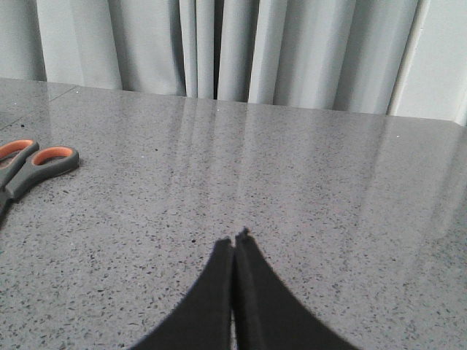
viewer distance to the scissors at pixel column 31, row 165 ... 31.8 cm
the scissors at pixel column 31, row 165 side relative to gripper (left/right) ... left
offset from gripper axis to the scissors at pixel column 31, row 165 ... left 17.8 cm and down 3.9 cm
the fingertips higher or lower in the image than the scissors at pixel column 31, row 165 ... lower
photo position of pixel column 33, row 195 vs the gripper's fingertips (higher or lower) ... higher
